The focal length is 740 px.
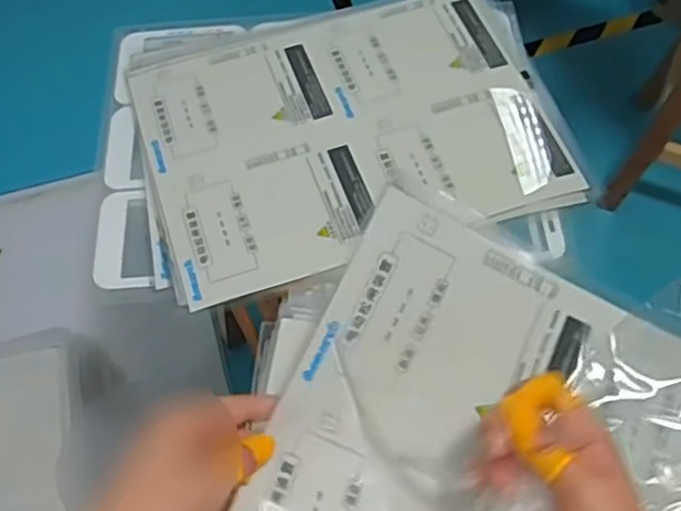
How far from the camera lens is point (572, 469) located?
1.261 feet

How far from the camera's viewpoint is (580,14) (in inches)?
69.55

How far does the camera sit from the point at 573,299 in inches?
19.83

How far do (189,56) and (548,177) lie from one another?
0.380 m

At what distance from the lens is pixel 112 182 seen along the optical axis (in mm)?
687

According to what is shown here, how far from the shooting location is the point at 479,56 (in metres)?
0.739

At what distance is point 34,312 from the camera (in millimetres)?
1557

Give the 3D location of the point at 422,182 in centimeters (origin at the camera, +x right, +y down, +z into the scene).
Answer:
(7.4, -6.7, 67.1)

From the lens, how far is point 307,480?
452 millimetres

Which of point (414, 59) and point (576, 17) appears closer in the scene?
point (414, 59)

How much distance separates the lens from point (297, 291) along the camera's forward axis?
567 millimetres

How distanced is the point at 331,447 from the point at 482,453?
0.103m

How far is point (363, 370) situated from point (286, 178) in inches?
10.40

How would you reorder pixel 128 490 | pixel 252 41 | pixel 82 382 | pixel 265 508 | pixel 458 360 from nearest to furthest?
pixel 128 490, pixel 265 508, pixel 458 360, pixel 252 41, pixel 82 382

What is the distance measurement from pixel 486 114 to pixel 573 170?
0.317ft

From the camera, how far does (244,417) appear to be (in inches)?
17.35

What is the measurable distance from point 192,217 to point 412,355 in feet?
0.905

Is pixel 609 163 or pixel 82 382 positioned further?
pixel 609 163

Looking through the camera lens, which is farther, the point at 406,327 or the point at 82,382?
the point at 82,382

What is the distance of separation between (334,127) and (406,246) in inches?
10.85

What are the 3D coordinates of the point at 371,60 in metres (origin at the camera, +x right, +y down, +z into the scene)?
(0.031, -0.199, 0.743)

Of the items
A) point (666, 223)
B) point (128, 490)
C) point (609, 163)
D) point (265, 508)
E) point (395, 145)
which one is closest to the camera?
point (128, 490)

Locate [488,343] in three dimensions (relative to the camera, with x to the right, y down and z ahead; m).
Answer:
(0.098, 0.058, 0.492)
